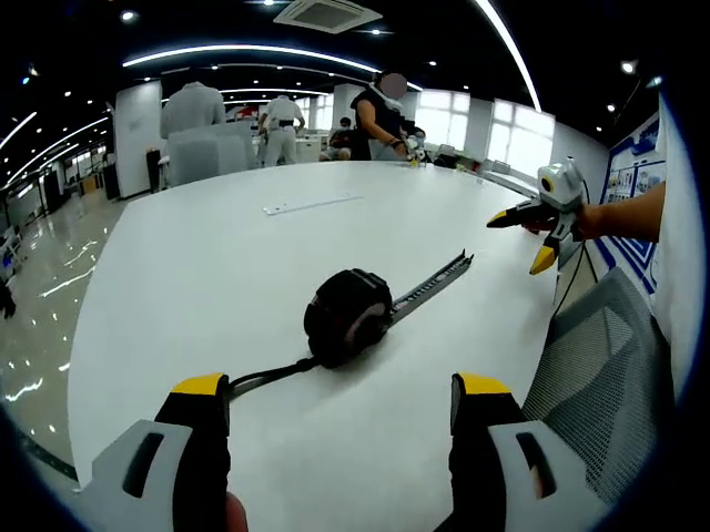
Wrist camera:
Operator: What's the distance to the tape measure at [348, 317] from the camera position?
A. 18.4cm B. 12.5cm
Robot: A.
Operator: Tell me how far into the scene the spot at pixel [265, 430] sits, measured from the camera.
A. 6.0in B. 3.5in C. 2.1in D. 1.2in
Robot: A.
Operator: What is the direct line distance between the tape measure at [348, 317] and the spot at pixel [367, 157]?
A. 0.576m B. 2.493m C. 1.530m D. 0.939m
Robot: C.
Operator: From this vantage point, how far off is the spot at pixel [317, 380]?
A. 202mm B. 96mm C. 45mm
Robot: A.
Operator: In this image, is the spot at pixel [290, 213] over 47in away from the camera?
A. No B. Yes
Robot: A.
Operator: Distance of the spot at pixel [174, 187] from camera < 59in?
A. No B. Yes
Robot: B.
